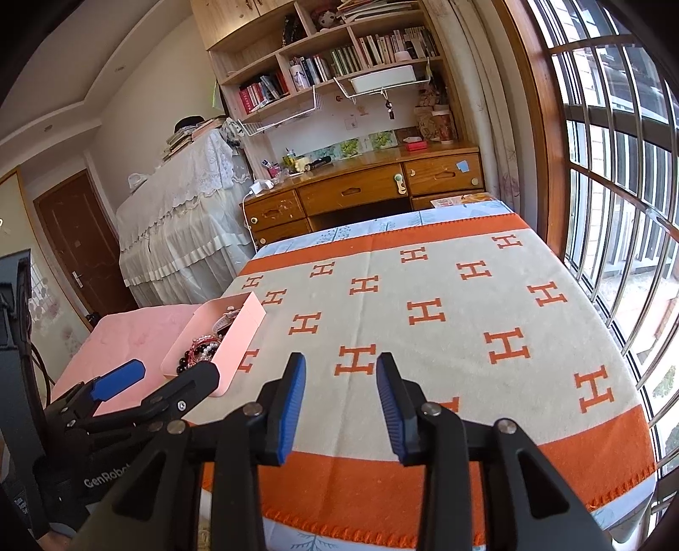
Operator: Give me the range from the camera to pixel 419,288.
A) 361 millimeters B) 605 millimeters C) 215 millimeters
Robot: A
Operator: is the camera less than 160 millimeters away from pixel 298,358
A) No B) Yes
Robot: B
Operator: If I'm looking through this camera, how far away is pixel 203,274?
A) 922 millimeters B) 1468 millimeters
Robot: B
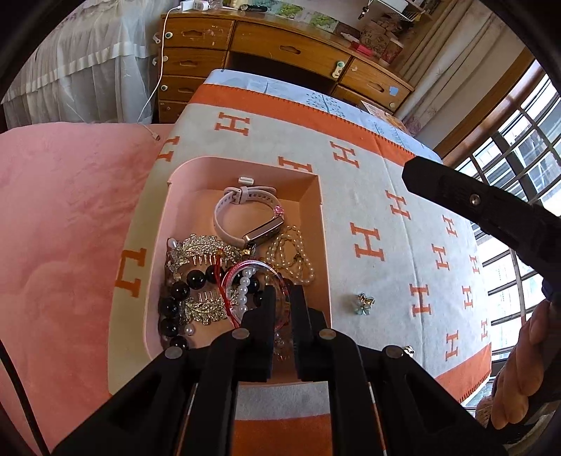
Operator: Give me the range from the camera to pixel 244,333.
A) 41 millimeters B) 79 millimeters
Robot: B
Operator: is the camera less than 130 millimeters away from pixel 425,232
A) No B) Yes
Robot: A
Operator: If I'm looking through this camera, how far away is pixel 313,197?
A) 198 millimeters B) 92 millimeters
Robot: A
